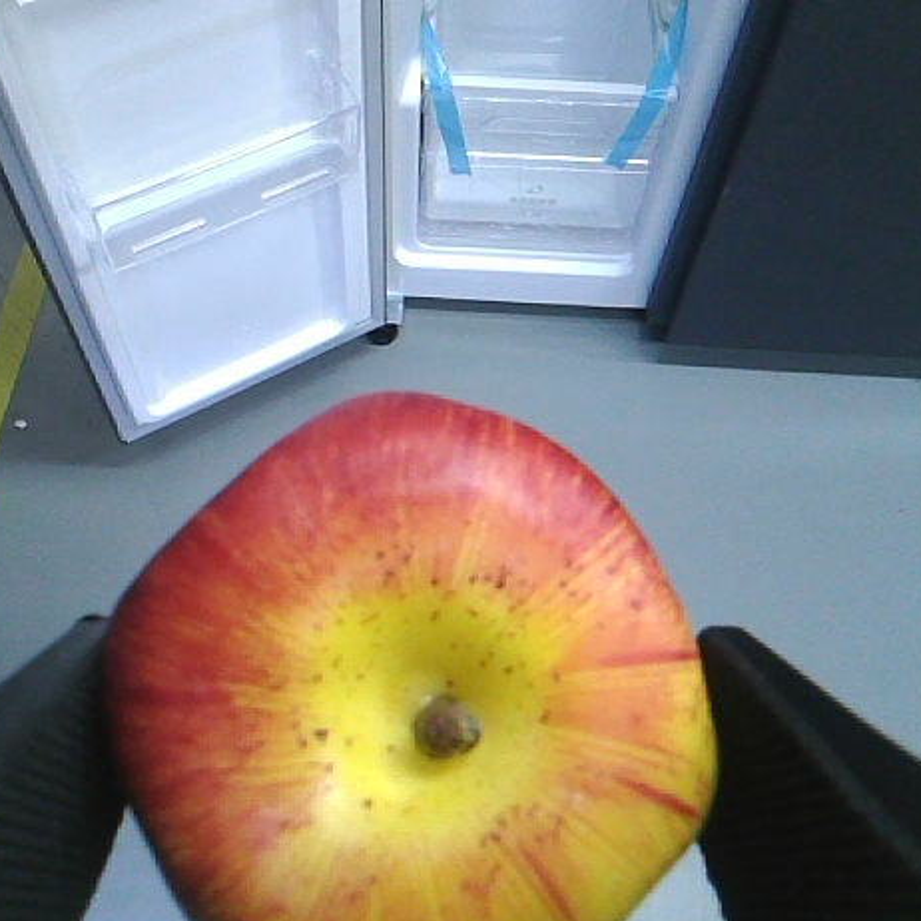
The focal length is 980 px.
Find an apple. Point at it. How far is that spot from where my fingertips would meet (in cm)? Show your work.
Where the fingertips would meet: pixel (418, 692), depth ≈ 12.0 cm
Apple: pixel (409, 702), depth ≈ 10.4 cm
Forward = object depth − fingertip depth = 10.4 − 12.0 = -1.6 cm
Right of the fingertips ≈ -0.1 cm
Down from the fingertips ≈ -0.3 cm
Straight-line distance = √(forward² + right² + down²) = √((-1.6)² + (-0.1)² + (-0.3)²) = 1.6 cm
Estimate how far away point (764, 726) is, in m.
0.10
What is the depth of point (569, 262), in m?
1.36
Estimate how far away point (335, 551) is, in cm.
10.6
